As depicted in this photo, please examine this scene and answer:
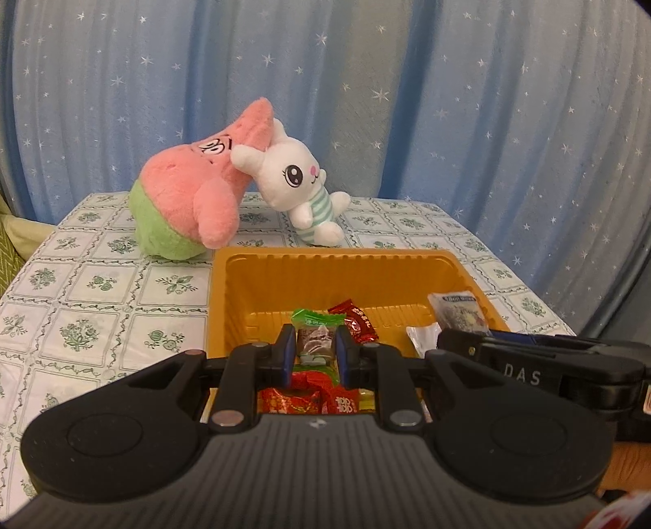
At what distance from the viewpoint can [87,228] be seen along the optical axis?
39.0cm

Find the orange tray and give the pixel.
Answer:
(341, 260)

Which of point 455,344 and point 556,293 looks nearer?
point 455,344

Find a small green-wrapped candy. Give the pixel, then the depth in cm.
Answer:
[314, 338], 13.6 cm

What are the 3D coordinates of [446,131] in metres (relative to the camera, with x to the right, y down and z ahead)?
(0.307, -0.301, 0.632)

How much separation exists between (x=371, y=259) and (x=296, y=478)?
282 mm

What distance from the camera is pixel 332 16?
1.647 ft

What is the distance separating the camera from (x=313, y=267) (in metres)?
0.30

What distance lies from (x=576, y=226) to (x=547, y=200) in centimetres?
31.3

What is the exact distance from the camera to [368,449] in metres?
0.05

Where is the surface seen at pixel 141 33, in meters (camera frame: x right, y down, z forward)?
(-0.416, -0.532, 0.477)

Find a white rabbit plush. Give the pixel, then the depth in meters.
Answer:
(296, 191), 0.381 meters

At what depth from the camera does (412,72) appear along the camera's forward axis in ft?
1.92

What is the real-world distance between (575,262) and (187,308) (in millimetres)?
1251

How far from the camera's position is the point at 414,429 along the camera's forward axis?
0.182 feet

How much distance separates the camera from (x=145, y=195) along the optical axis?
314 mm

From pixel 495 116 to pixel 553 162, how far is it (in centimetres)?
21.3

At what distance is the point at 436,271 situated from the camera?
34.2cm

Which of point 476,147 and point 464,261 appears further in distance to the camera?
point 476,147

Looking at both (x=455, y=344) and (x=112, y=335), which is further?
(x=112, y=335)
